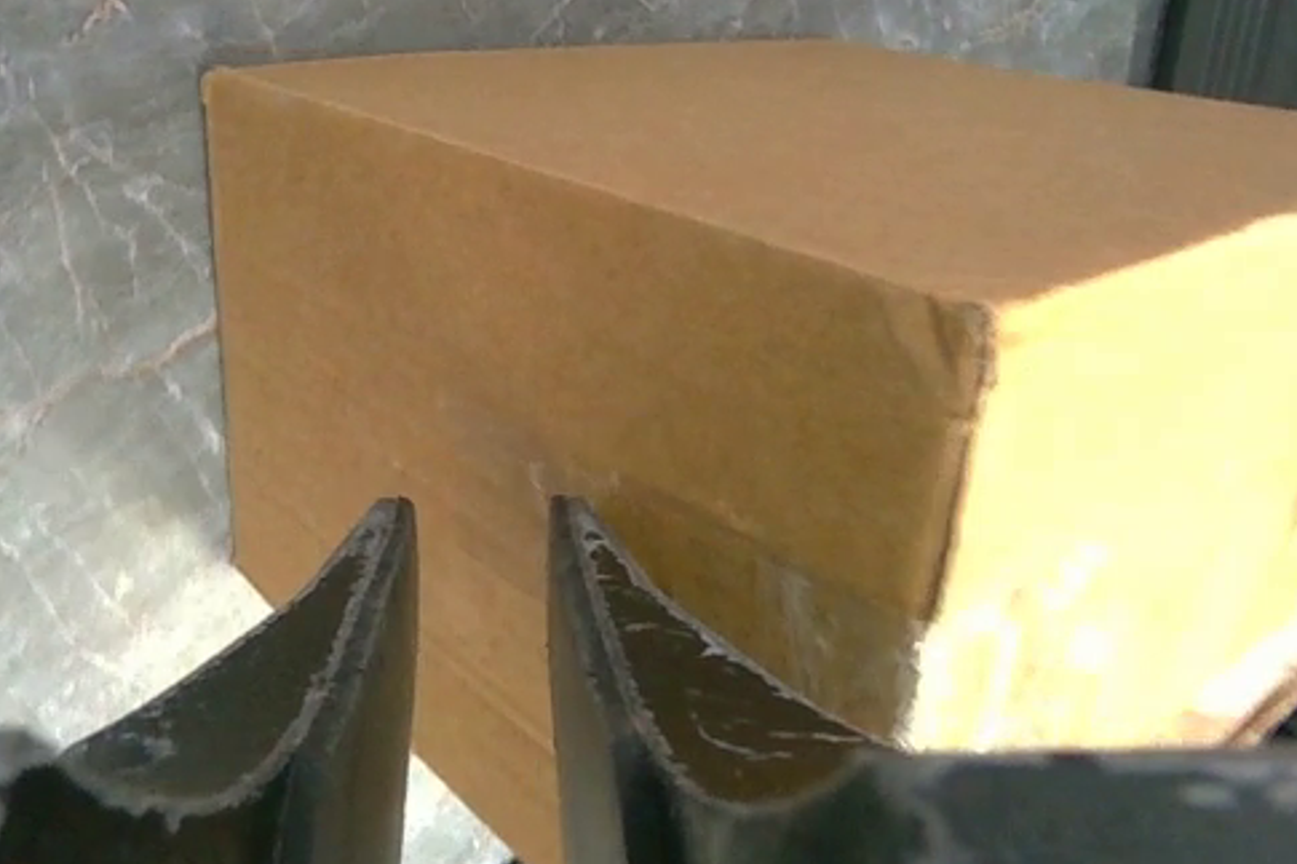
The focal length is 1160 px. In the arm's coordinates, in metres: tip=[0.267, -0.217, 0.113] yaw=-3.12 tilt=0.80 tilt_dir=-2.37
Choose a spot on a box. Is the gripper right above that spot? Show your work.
Box: pixel (982, 354)
Where the gripper would land: (160, 321)
Gap right in the image ≈ 0.014 m
Gap up in the image ≈ 0.037 m, after correcting for the viewing angle (in raw pixels, the point is below the landing spot)
Image right, in the arm's axes = (cos(yaw), sin(yaw)) = (cos(-3.12), sin(-3.12)) = (-1.000, -0.022)
Image up, in the arm's axes = (-sin(yaw), cos(yaw)) = (0.022, -1.000)
Move = gap right × image right + gap up × image up = 0.014 × (-1.000, -0.022) + 0.037 × (0.022, -1.000) = (-0.013, -0.037) m
Target = tip + move = (0.267, -0.217) + (-0.013, -0.037) = (0.254, -0.254) m
Length of the move = √((-0.013)² + (-0.037)²) = 0.039 m
Lined up (within 0.02 m)? 0.039 ≥ 0.02, so no
